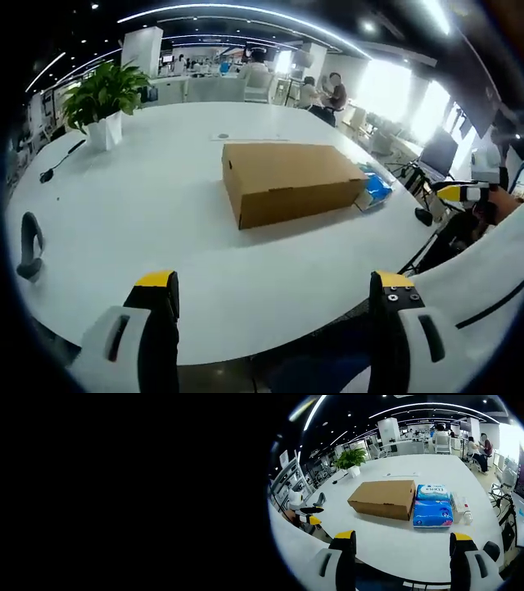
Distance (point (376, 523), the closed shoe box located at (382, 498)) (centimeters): 11.7
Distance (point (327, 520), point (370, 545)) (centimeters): 40.4
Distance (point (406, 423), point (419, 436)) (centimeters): 177.1
